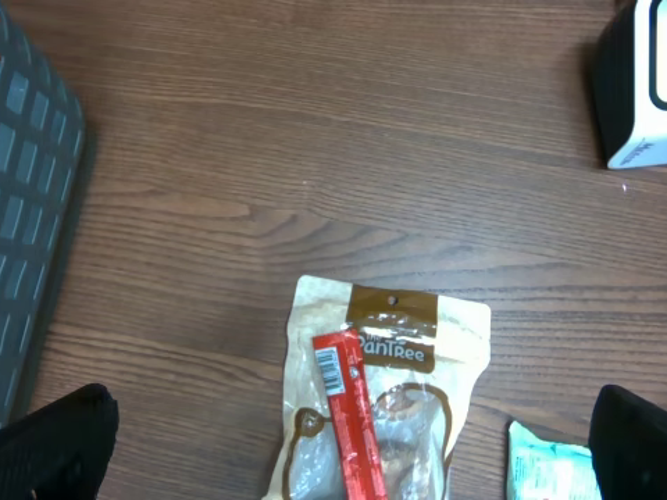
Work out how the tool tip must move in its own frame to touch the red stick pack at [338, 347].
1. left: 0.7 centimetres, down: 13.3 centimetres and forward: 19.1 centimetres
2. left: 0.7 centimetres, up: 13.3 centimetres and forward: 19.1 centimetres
1.
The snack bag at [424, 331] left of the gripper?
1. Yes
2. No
2.
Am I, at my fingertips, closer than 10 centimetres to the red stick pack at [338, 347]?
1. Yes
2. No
2.
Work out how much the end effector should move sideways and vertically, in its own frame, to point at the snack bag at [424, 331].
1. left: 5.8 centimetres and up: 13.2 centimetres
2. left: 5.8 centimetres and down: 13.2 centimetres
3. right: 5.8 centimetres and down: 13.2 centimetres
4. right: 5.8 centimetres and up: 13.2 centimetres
3.
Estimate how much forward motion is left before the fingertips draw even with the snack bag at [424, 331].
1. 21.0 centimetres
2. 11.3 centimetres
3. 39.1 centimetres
1.
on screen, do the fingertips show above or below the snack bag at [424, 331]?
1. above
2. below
2.
